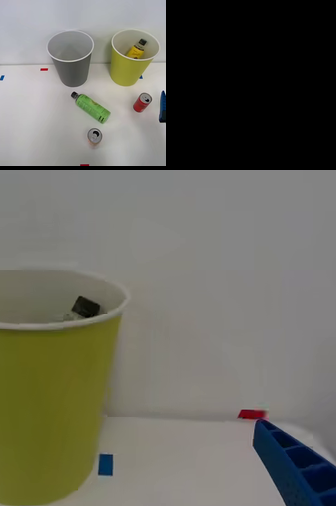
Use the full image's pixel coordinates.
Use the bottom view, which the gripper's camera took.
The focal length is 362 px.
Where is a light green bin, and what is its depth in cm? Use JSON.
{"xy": [30, 402], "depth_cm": 33.1}
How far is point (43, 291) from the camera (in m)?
0.468
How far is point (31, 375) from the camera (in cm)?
31.6
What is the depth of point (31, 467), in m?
0.371
